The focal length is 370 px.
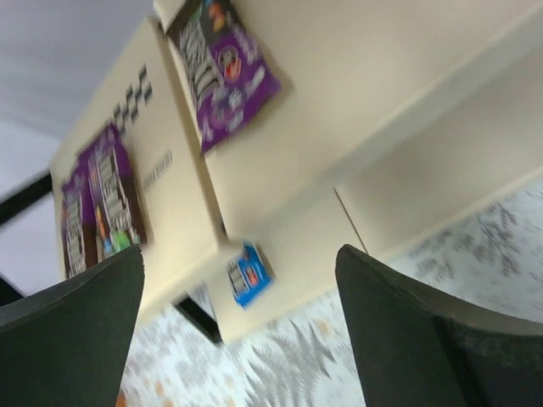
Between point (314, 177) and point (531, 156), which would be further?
point (531, 156)

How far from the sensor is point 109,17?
413 millimetres

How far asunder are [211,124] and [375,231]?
225 millimetres

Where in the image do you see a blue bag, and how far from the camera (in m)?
(249, 273), 0.439 m

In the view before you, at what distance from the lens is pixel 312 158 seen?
0.596 ft

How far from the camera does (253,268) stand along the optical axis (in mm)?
438

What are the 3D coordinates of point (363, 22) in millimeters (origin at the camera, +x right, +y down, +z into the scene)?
(43, -85, 177)

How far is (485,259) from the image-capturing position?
33.5 centimetres

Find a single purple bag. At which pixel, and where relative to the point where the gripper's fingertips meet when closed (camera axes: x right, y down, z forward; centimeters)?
(226, 72), offset (-1.3, -9.6, 6.3)

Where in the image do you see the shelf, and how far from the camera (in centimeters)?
(302, 153), 18.6 centimeters

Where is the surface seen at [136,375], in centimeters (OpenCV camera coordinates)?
(-24.1, 30.6, 62.9)

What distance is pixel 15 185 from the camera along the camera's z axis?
0.56 metres

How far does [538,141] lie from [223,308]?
377mm

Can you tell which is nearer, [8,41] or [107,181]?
[107,181]

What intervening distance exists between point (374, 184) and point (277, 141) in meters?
0.21

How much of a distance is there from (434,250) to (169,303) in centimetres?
25.3

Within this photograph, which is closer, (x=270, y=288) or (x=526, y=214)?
(x=526, y=214)

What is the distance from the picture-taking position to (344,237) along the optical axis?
15.45 inches

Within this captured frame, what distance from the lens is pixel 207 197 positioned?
8.96 inches

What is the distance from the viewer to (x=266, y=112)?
20.7 centimetres
